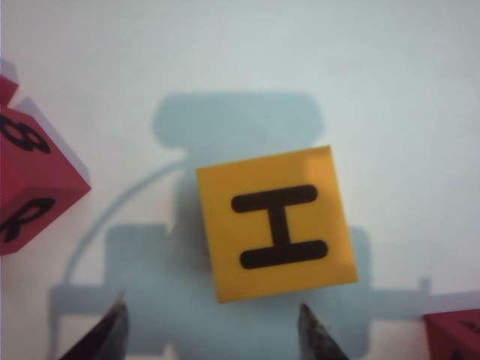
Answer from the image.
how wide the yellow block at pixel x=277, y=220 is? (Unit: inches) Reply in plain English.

For the yellow block at pixel x=277, y=220, the width is 1.9 in.

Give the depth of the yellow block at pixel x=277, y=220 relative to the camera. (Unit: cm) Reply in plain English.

The camera sees the yellow block at pixel x=277, y=220 at a depth of 12.1 cm.

